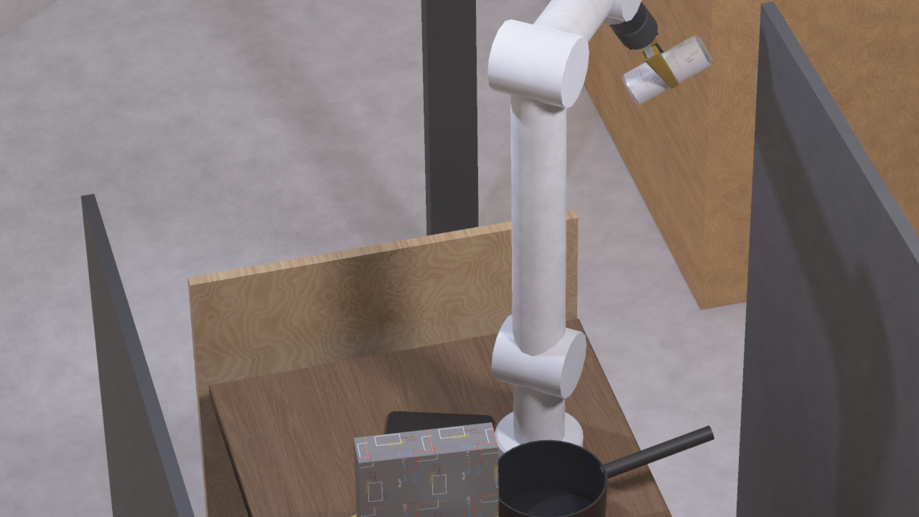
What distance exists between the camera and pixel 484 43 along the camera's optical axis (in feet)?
24.896

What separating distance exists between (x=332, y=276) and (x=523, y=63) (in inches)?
28.65

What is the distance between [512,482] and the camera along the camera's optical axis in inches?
201.41

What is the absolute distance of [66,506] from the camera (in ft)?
21.069

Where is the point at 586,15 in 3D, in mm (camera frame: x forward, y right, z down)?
(4901, 179, -342)

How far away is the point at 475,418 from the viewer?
5.270 meters

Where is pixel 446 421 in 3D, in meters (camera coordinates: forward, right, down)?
(5.266, -0.019, 0.246)

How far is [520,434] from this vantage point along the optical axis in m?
5.167

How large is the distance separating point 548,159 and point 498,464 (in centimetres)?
49.4

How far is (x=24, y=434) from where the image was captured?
658.3 centimetres

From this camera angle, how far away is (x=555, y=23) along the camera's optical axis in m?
4.823

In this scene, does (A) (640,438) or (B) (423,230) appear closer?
(A) (640,438)

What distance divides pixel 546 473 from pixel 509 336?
0.712 feet

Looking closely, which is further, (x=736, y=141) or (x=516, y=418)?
(x=736, y=141)

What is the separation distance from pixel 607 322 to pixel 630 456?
70.03 inches

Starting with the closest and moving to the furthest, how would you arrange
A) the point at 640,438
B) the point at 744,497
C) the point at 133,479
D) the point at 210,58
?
the point at 133,479 → the point at 744,497 → the point at 640,438 → the point at 210,58

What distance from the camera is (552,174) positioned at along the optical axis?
15.947 feet

